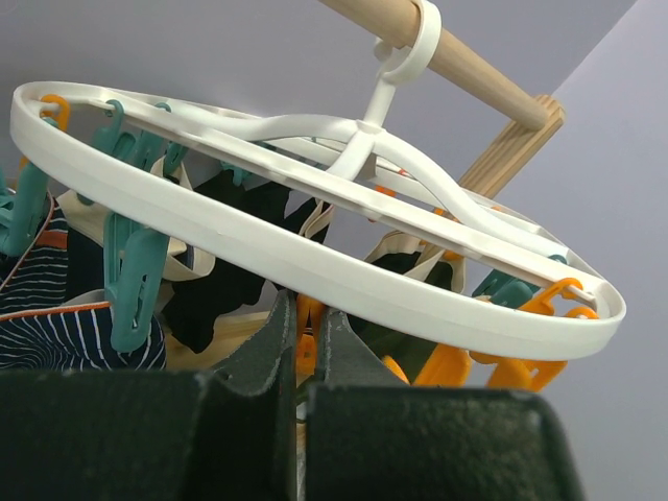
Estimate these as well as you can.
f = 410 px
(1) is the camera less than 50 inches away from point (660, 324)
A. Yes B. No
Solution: A.
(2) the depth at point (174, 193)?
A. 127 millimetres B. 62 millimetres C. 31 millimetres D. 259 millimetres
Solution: A.
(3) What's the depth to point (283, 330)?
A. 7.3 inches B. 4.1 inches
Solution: B.
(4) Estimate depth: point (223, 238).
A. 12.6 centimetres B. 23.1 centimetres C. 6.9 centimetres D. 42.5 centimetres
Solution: A.
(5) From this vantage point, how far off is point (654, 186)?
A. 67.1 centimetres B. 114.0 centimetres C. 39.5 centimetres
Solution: A.
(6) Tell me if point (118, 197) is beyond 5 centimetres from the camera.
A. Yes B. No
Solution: A.
